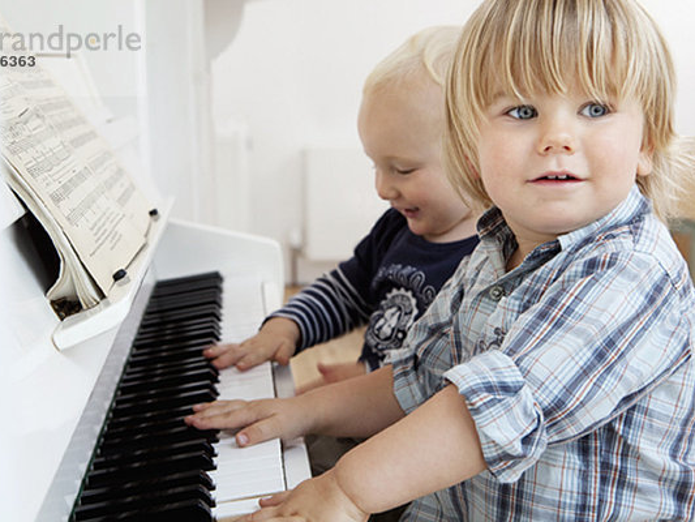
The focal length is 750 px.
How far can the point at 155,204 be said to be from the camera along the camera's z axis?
1295 mm

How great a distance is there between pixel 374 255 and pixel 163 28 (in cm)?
102

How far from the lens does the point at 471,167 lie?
912mm

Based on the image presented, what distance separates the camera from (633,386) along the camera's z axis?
66 centimetres

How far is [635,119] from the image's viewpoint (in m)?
0.72

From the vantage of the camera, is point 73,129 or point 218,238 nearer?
point 73,129

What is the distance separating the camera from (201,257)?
1449 mm

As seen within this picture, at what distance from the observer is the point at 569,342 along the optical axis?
0.65m

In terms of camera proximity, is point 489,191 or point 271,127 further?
point 271,127

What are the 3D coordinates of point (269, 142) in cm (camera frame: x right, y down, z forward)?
(-30, -45, 282)

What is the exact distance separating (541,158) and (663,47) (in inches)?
6.5

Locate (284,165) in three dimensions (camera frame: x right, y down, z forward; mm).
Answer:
(-234, -358, 2789)

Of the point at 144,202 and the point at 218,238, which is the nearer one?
the point at 144,202

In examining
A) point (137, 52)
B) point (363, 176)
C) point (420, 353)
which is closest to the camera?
point (420, 353)

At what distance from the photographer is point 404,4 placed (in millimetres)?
1307

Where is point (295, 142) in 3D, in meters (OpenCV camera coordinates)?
(-0.19, -0.43, 2.75)

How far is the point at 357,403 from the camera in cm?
96

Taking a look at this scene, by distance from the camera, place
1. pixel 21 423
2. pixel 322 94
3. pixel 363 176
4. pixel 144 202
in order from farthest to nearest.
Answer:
1. pixel 363 176
2. pixel 322 94
3. pixel 144 202
4. pixel 21 423

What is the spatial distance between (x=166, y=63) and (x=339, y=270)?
97 centimetres

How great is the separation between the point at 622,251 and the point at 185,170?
1626mm

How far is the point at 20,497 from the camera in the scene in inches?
18.7

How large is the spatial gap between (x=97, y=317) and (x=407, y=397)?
16.3 inches

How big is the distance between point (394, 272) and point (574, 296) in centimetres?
55
